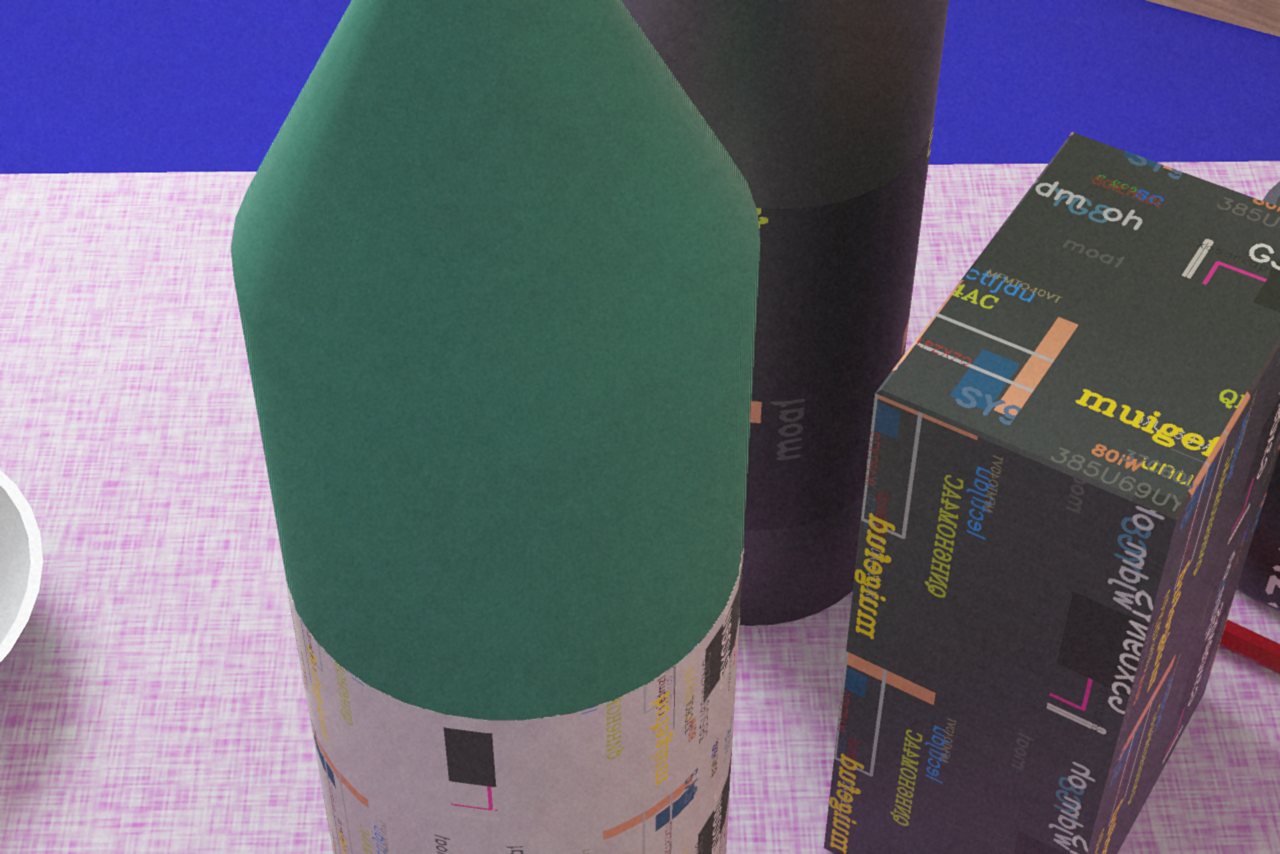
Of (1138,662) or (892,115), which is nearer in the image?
(1138,662)

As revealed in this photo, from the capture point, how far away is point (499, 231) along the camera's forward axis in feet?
1.10

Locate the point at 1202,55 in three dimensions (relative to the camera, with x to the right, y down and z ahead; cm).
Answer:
(45.7, -30.2, 182.2)

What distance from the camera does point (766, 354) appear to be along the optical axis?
53.6cm

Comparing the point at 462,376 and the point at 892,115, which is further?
the point at 892,115

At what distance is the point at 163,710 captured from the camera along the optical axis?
592 millimetres

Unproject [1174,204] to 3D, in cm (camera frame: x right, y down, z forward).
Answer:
(11.5, -4.8, 48.2)

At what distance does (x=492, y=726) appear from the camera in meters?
0.40

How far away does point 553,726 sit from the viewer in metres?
0.40

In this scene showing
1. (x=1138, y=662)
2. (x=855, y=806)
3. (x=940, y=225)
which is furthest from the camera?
(x=940, y=225)

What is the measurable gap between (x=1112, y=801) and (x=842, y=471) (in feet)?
0.37

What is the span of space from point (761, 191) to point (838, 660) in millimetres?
158

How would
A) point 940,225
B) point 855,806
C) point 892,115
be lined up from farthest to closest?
point 940,225 > point 855,806 > point 892,115

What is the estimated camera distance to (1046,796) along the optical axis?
49.9 centimetres

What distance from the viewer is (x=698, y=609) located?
1.328 ft

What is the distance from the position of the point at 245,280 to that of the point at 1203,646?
286 millimetres

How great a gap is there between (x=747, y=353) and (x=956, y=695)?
14.5 cm

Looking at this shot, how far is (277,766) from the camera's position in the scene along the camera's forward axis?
1.903ft

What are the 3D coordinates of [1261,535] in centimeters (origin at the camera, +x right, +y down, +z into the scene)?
(16.5, 2.9, 59.8)

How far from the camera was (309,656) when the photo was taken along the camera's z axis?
422 mm

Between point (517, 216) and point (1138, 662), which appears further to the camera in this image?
point (1138, 662)

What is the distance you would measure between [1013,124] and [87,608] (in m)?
1.26
